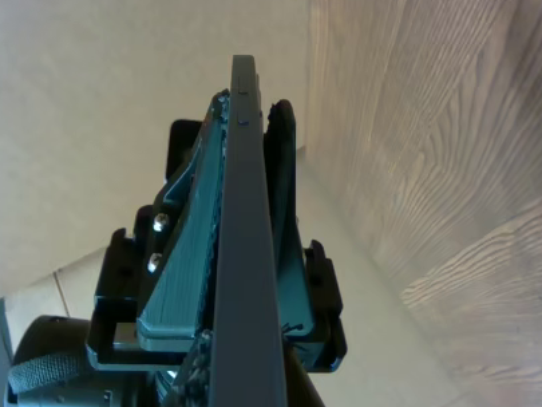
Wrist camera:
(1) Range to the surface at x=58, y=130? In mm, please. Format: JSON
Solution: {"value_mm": 556}
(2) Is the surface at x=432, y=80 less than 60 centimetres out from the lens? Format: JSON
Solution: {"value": true}
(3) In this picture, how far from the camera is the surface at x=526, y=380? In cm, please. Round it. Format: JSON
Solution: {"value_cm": 59}
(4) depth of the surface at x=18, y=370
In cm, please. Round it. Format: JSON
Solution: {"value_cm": 21}
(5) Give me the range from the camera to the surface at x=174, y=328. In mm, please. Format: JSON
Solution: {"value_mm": 147}
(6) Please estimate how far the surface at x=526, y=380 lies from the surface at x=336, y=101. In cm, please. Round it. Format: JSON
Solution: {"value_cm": 48}
